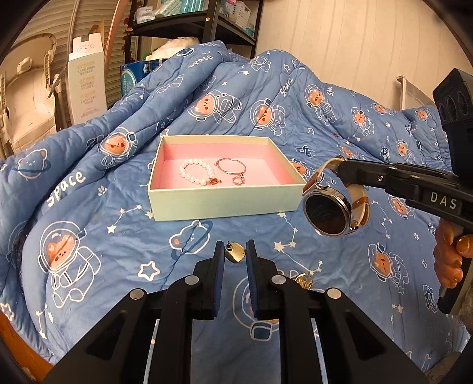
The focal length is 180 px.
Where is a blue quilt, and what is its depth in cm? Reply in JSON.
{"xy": [118, 236], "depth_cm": 17.1}
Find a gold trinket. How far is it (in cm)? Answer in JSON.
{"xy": [304, 279], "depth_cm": 17.4}
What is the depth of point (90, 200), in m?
0.191
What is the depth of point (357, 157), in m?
0.470
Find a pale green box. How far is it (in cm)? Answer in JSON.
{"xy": [221, 204], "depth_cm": 21.2}
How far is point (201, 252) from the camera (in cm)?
18.5
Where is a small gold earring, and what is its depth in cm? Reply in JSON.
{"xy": [235, 252], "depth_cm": 12.0}
